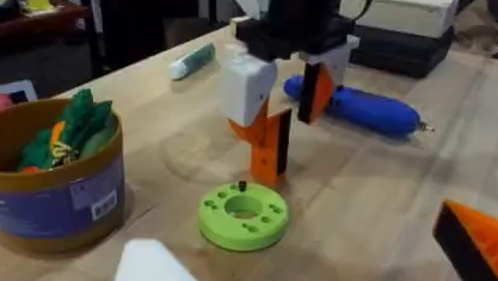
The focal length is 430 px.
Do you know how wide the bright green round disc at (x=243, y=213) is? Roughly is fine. The bright green round disc at (x=243, y=213): about 9cm.
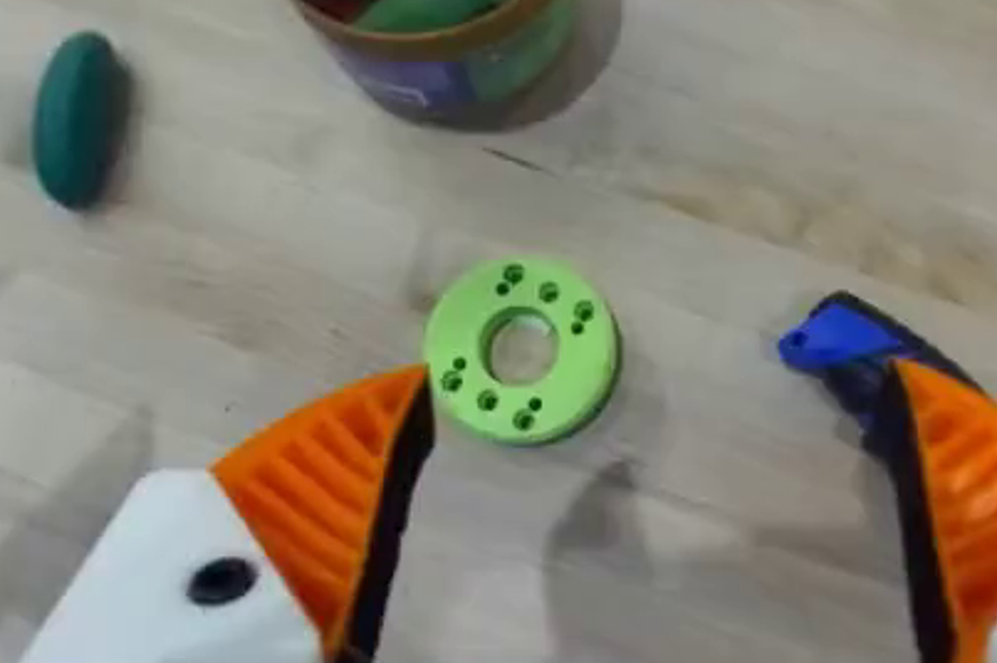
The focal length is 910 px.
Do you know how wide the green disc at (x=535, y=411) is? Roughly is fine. The green disc at (x=535, y=411): about 9cm.
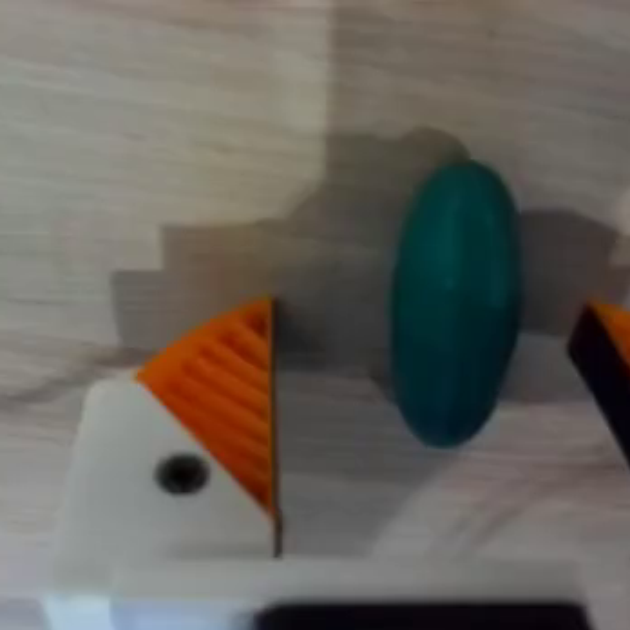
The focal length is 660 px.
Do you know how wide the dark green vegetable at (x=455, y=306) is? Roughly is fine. The dark green vegetable at (x=455, y=306): about 3cm.
